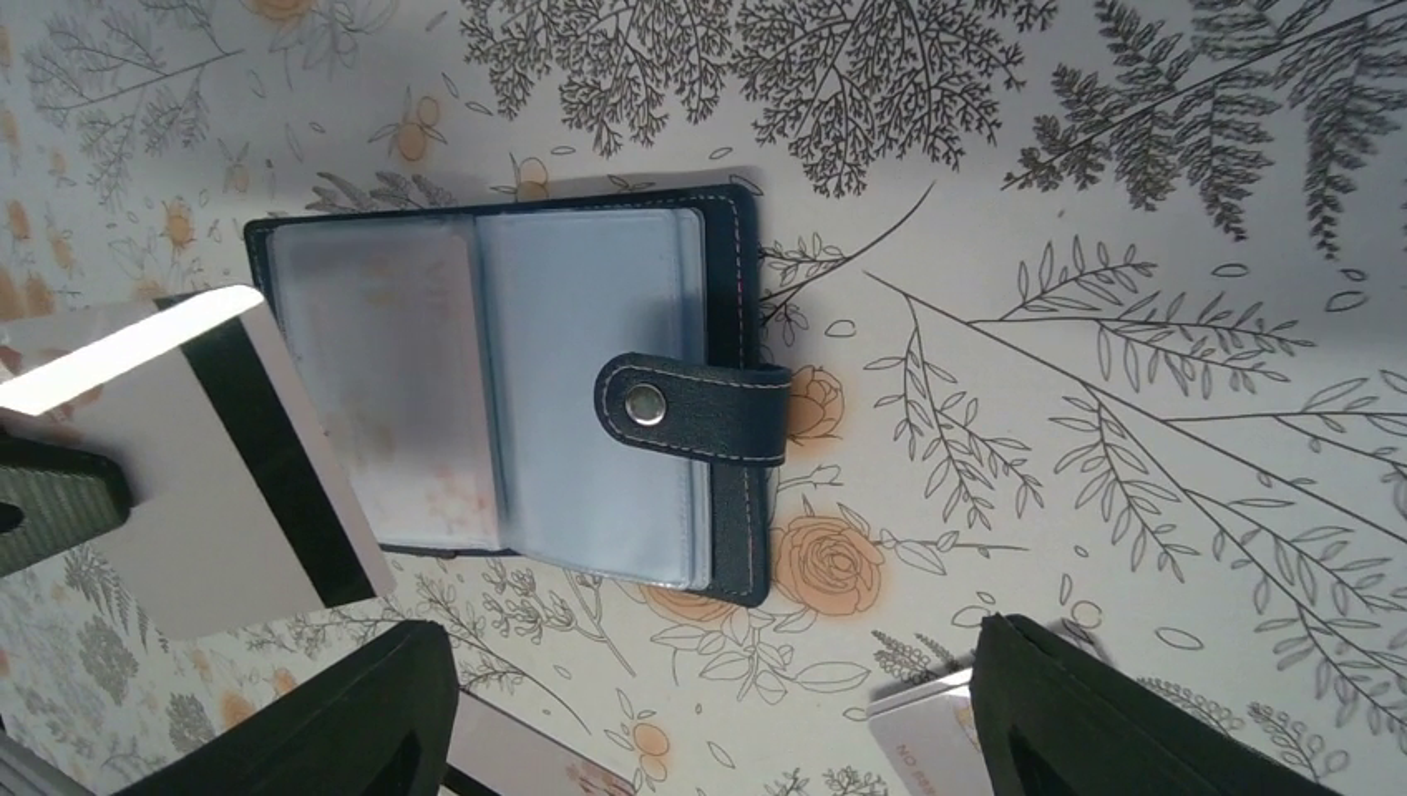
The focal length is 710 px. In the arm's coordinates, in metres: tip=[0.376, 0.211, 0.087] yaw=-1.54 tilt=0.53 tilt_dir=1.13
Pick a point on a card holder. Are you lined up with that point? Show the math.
Card holder: pixel (550, 398)
Where the gripper would land: (883, 487)
Offset right in the image ≈ -0.087 m
Offset up in the image ≈ 0.016 m
Image right, in the arm's axes = (cos(yaw), sin(yaw)) = (cos(-1.54), sin(-1.54)) = (0.031, -1.000)
Image up, in the arm's axes = (-sin(yaw), cos(yaw)) = (1.000, 0.031)
Move = offset right × image right + offset up × image up = -0.087 × (0.031, -1.000) + 0.016 × (1.000, 0.031) = (0.013, 0.087) m
Target = tip + move = (0.376, 0.211) + (0.013, 0.087) = (0.389, 0.298) m
Length of the move = √(0.013² + 0.087²) = 0.088 m
Lined up (within 0.02 m)? 0.088 ≥ 0.02, so no
